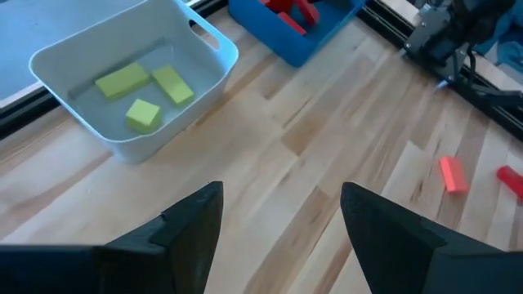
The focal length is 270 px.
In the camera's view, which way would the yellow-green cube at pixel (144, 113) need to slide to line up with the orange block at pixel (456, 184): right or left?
right
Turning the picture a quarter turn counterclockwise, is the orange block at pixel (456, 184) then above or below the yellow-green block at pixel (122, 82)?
above
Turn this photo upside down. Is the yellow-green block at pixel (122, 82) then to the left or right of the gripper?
right
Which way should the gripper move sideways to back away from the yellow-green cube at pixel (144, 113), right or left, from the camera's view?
right
